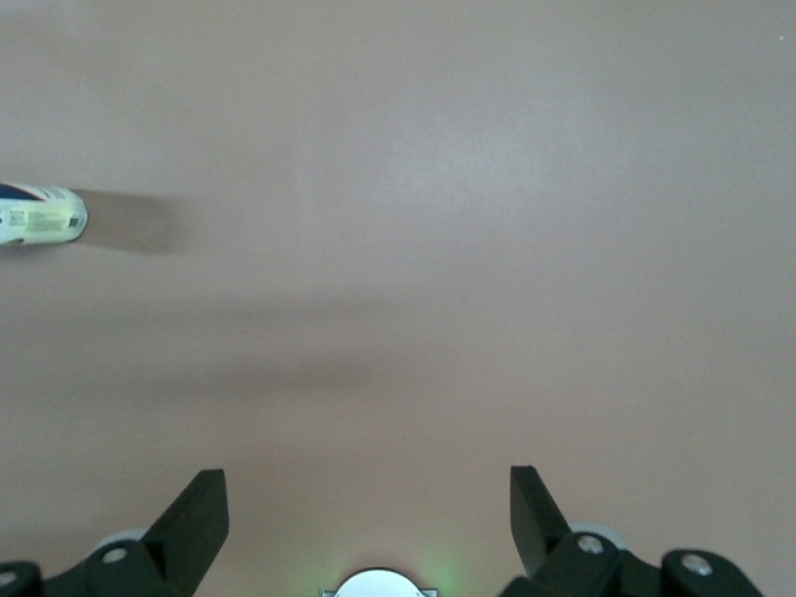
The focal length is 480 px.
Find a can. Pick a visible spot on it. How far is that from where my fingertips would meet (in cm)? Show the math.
Where the fingertips would meet: at (369, 475), depth ≈ 16.4 cm
Can: at (37, 214), depth ≈ 55.5 cm
Forward = object depth - fingertip depth = 55.5 - 16.4 = 39.1 cm
Right of the fingertips ≈ -41.2 cm
Down from the fingertips ≈ -16.0 cm
Straight-line distance = √(forward² + right² + down²) = √(39.1² + (-41.2)² + (-16.0)²) = 59.0 cm
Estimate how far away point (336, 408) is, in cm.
70.8
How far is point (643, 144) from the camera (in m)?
0.64
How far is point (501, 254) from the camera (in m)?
0.67
